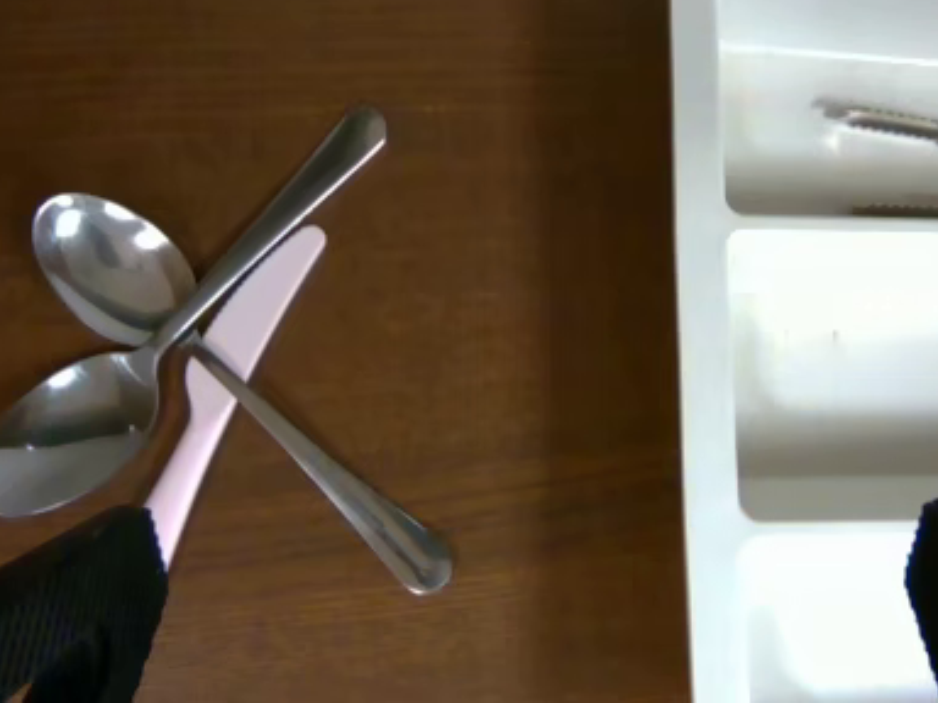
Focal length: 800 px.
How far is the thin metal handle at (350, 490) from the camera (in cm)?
28.8
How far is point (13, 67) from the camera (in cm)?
30.7
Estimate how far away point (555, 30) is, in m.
0.336
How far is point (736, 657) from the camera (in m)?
0.245
